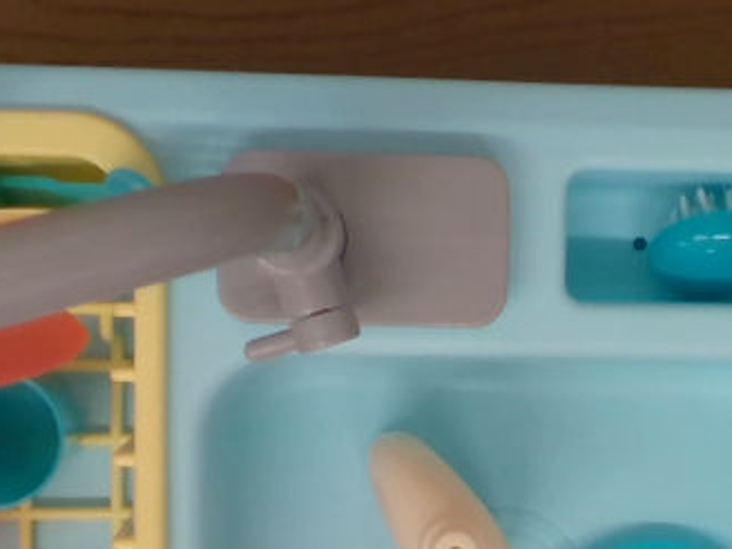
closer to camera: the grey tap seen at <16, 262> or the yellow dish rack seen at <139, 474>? The grey tap.
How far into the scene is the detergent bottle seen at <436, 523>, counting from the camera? I'd estimate 37.5 cm.
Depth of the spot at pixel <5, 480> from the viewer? Somewhere near 42.7 cm.
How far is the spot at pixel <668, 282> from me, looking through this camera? Approximately 43.6 cm.
